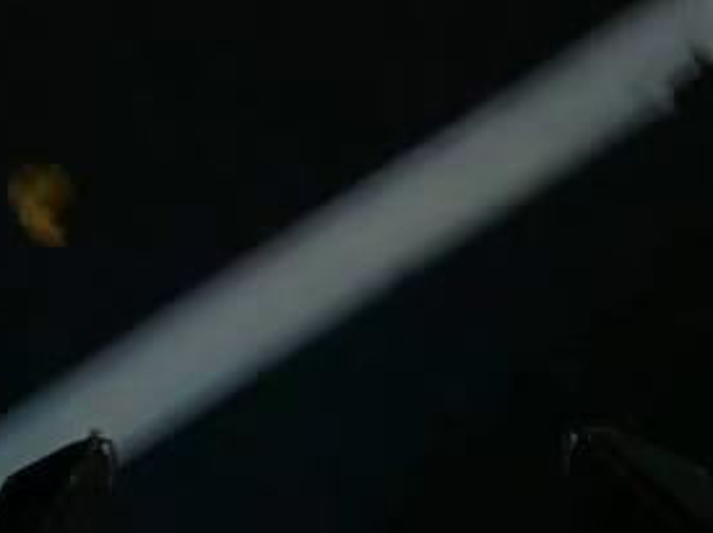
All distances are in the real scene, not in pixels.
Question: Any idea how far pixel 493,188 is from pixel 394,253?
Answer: approx 8.5 cm

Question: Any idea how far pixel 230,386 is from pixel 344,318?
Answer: approx 9.6 cm

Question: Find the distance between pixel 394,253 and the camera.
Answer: About 75.6 cm.

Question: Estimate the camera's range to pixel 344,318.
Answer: Its depth is about 76.3 cm.

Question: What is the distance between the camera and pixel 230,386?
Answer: 75.0 cm, roughly.

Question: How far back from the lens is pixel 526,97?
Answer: Depth: 75.1 cm.

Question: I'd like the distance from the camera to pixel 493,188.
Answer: That's 76.6 cm.

